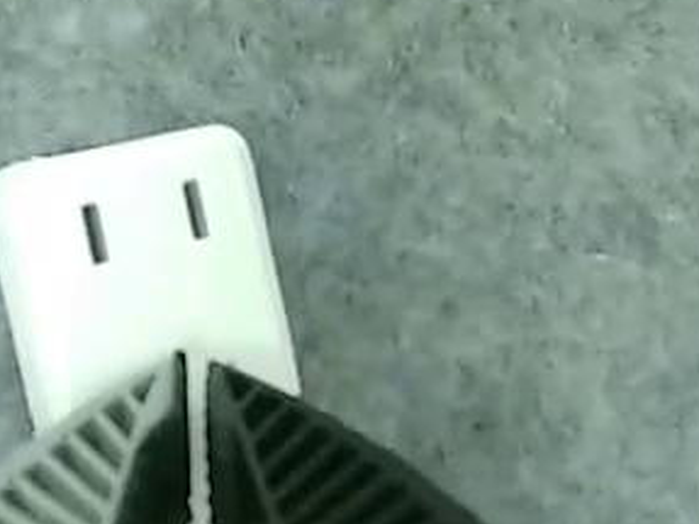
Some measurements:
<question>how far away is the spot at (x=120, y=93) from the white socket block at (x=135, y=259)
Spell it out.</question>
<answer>Three centimetres.</answer>
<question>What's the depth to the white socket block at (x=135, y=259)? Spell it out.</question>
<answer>Fourteen centimetres.</answer>
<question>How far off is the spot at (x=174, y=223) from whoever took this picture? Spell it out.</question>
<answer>Fourteen centimetres.</answer>
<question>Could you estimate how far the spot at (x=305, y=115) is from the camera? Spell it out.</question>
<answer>Sixteen centimetres.</answer>
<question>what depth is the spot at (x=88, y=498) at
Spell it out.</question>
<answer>Ten centimetres.</answer>
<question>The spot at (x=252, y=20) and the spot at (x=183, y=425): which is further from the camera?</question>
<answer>The spot at (x=252, y=20).</answer>
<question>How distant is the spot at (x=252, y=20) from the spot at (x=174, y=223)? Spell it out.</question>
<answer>Four centimetres.</answer>
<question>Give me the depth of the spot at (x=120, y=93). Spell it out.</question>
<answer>Fifteen centimetres.</answer>
